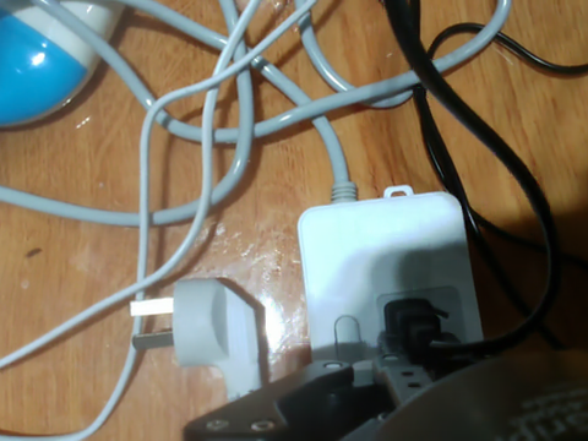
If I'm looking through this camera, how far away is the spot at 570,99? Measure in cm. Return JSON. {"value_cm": 26.4}
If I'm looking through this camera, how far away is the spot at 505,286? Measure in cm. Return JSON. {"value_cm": 24.9}
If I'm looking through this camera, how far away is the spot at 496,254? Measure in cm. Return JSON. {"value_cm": 25.4}
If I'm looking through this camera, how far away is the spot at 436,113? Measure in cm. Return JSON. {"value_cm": 26.6}
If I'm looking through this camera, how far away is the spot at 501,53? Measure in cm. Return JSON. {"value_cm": 27.0}
